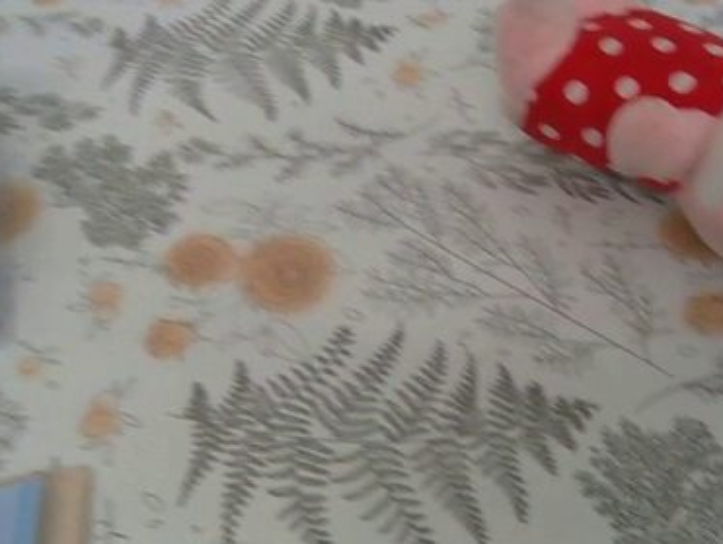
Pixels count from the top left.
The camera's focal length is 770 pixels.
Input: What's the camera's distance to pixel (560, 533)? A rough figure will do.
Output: 0.27 metres from the camera.
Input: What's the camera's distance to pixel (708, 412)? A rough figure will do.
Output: 0.29 metres from the camera.
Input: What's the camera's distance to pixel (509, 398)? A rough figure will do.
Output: 0.30 metres from the camera.
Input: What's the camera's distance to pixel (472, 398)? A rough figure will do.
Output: 0.30 metres from the camera.
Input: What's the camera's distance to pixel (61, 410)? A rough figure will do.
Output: 0.31 metres from the camera.
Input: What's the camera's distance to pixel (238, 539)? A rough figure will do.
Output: 0.27 metres from the camera.
